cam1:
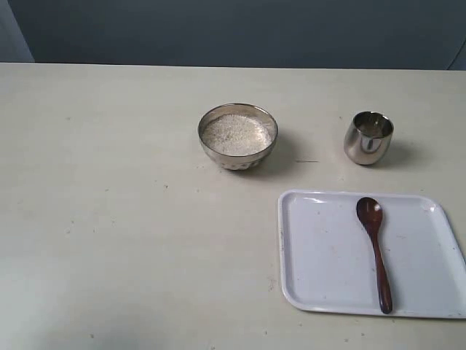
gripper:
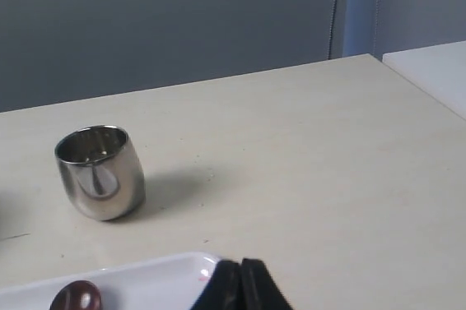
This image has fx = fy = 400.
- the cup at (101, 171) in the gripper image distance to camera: 0.359 metres
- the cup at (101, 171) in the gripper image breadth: 0.070 metres
